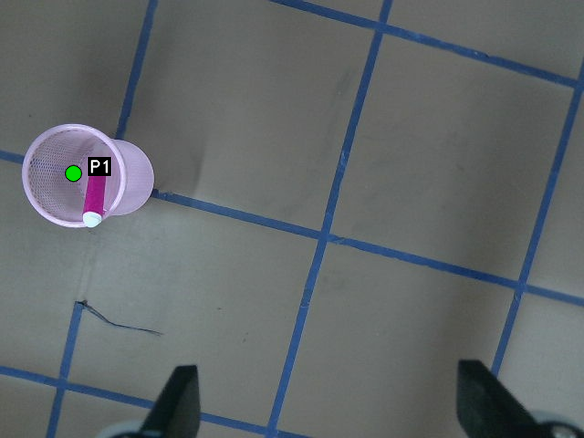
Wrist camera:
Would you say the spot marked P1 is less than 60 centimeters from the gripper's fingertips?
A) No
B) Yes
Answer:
B) Yes
